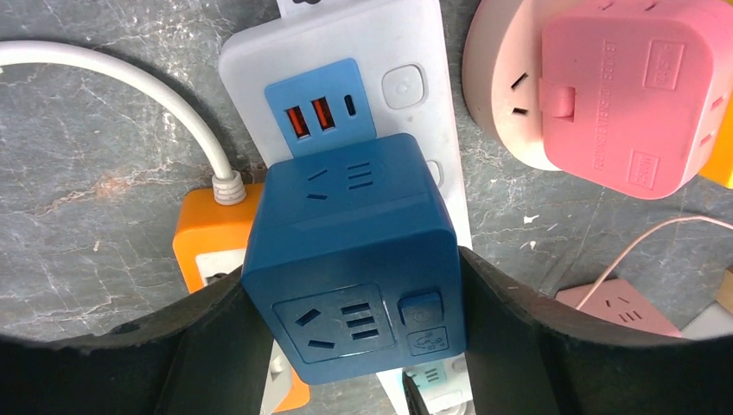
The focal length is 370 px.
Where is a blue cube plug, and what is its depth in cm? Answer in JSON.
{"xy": [352, 271], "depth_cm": 10.3}
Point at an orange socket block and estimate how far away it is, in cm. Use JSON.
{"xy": [214, 225], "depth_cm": 15.8}
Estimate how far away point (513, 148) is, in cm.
16.9
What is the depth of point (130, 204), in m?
0.174
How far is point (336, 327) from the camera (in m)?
0.114
